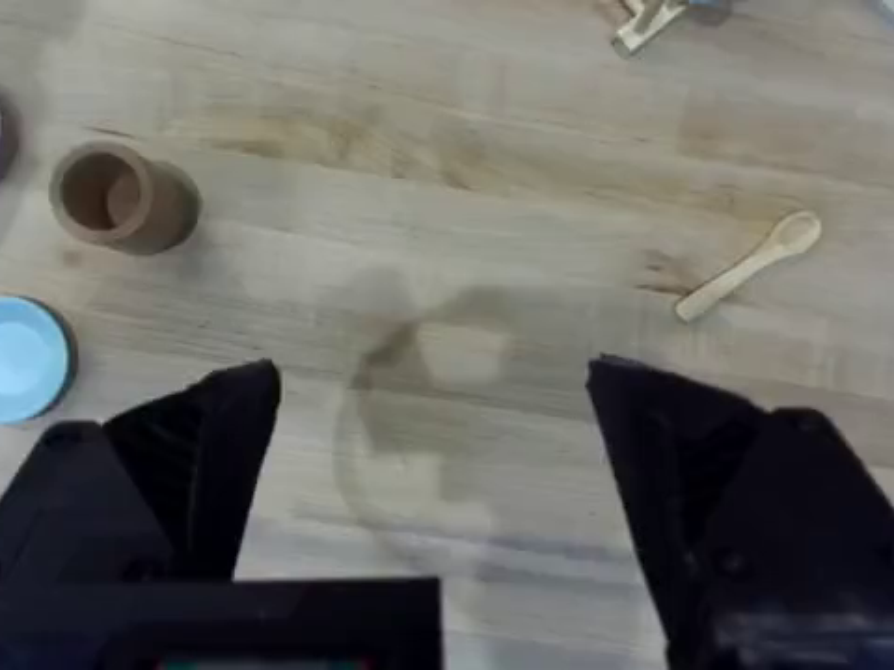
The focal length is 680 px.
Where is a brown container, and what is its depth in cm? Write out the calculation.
Location: (120, 198)
Edges: (100, 244), (143, 158)
Apparent span = sqrt((143 - 100)**2 + (244 - 158)**2) = 96 px
True span ~ 5.4 cm
Distance = focal length * true span / apparent span = 680 * 5.4 / 96 = 38.3 cm
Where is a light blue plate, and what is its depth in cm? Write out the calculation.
Location: (4, 352)
Edges: (4, 296), (4, 423)
Apparent span = 423 - 296 = 127 px
True span ~ 7.9 cm
Distance = focal length * true span / apparent span = 680 * 7.9 / 127 = 42.3 cm
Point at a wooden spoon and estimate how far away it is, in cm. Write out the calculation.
Location: (796, 233)
Edges: (685, 321), (816, 217)
Apparent span = sqrt((816 - 685)**2 + (321 - 217)**2) = 167 px
True span ~ 11.0 cm
Distance = focal length * true span / apparent span = 680 * 11.0 / 167 = 44.8 cm
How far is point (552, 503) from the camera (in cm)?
44.1
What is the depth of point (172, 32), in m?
0.439
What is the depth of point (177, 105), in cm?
43.8
